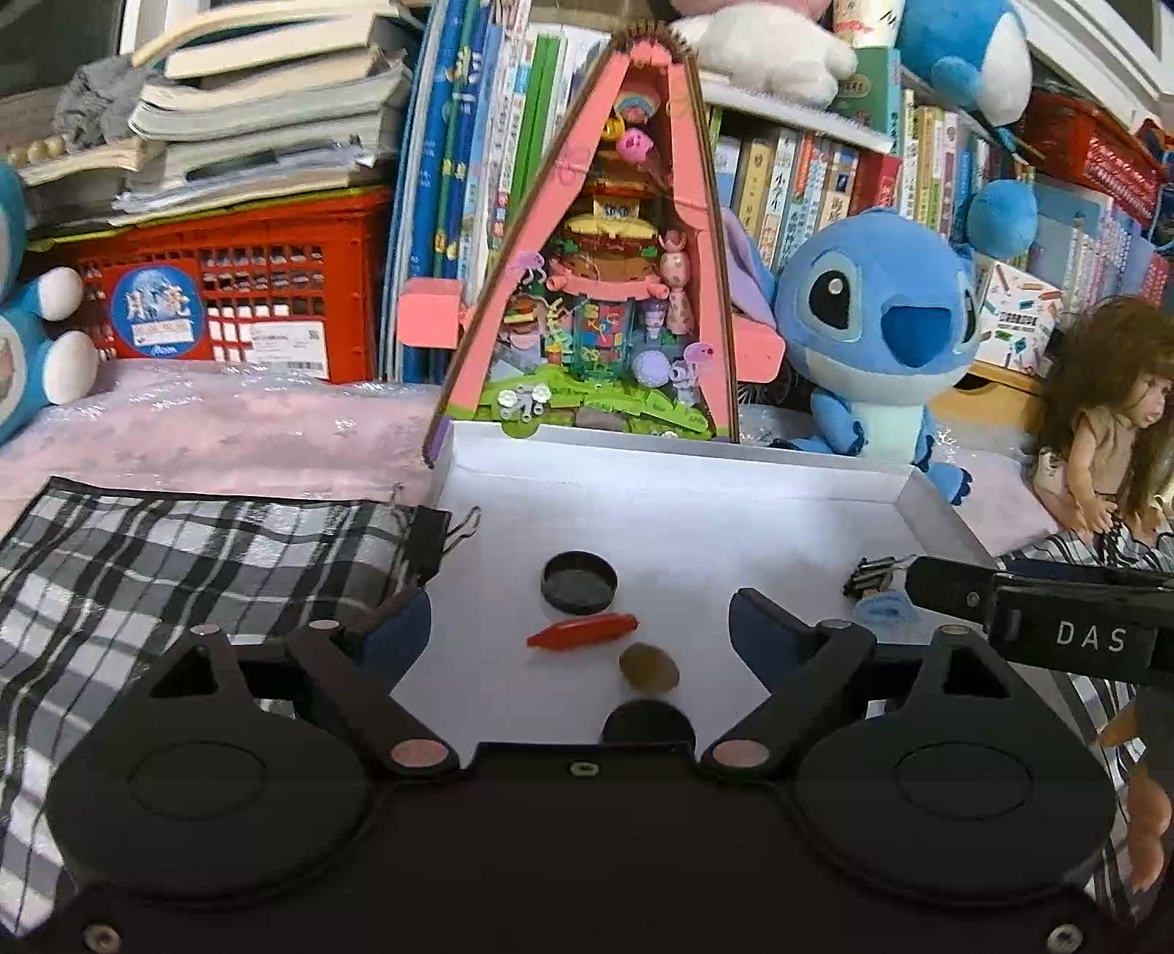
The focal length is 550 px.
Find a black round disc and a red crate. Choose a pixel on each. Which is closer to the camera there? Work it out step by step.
Black round disc: at (580, 581), depth ≈ 23.3 cm
Red crate: at (279, 286), depth ≈ 31.4 cm
Compare the depths: 23.3 < 31.4
Closer to the camera: black round disc
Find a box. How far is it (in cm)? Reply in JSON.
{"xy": [1017, 303], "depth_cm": 36.8}
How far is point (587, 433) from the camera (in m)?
0.290
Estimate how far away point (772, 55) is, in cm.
31.1
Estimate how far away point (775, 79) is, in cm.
31.5
